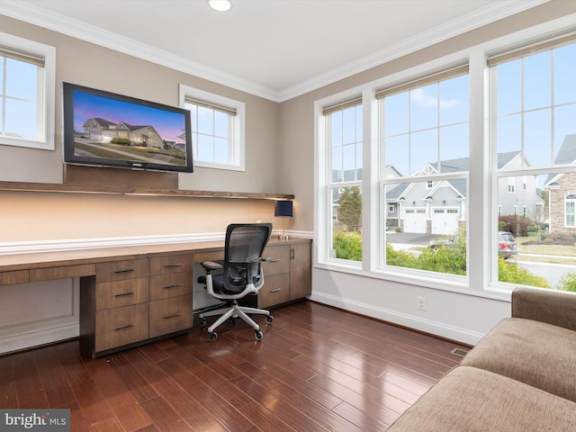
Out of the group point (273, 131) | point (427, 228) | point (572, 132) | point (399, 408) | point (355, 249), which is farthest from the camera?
point (273, 131)

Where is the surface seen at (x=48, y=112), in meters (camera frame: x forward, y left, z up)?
(2.70, 2.04, 0.88)

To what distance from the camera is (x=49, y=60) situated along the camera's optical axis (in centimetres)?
270

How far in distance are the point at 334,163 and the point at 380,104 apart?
34.2 inches

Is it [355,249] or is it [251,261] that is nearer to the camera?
[251,261]

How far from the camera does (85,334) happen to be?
2.61 m

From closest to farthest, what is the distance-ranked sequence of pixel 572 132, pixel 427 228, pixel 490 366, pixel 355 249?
pixel 490 366, pixel 572 132, pixel 427 228, pixel 355 249

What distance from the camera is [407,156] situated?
3279 millimetres

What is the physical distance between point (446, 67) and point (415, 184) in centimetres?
111

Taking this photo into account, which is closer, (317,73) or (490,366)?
(490,366)

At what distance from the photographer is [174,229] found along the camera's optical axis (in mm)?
3479

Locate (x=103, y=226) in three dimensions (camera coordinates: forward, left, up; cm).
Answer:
(298, 174, -10)

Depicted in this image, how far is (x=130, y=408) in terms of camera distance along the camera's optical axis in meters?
1.82

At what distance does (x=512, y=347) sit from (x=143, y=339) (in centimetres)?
256

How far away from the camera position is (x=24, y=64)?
2680mm

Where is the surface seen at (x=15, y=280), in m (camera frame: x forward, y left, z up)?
(2.07, 1.78, -0.42)

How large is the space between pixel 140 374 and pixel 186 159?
205cm

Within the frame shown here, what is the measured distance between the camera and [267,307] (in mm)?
3613

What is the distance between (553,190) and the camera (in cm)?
244

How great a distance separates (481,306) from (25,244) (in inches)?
149

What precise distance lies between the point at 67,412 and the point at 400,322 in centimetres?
273

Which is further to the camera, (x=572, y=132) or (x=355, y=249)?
(x=355, y=249)

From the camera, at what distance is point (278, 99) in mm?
4465
